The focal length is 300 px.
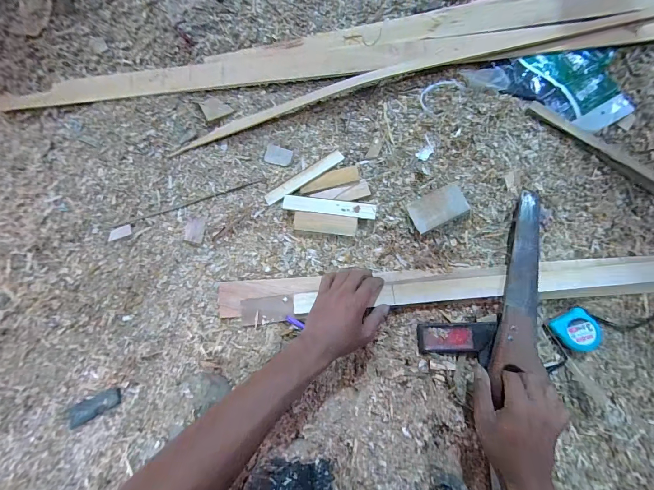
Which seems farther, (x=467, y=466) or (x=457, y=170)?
(x=457, y=170)

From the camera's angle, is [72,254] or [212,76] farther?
[212,76]

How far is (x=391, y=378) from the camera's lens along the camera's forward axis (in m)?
0.443

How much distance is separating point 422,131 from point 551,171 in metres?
0.225

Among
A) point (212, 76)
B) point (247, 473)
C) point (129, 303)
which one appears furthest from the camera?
point (212, 76)

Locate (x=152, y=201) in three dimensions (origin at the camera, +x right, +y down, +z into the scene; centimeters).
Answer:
(-30.2, -7.6, 52.6)

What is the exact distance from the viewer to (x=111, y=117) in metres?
0.568

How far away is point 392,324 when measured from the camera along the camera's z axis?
0.461 meters

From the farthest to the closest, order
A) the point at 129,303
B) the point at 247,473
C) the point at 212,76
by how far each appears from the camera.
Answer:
1. the point at 212,76
2. the point at 129,303
3. the point at 247,473

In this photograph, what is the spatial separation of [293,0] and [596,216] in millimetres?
688

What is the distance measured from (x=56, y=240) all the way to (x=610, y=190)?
0.911 metres

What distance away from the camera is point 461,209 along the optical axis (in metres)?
0.478

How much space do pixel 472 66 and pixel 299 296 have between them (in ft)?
1.685

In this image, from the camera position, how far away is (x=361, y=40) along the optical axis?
0.573 meters

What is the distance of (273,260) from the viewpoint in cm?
50.3

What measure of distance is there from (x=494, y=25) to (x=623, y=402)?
2.108ft

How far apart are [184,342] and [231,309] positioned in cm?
8.4

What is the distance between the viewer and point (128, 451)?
0.433 m

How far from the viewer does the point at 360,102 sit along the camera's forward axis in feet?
1.833

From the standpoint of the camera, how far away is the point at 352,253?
501 millimetres

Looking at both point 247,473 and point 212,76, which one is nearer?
point 247,473

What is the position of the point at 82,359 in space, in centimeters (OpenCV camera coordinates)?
(-37.4, 17.5, 46.4)

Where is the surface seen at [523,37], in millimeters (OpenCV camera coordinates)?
(353, -373, 545)
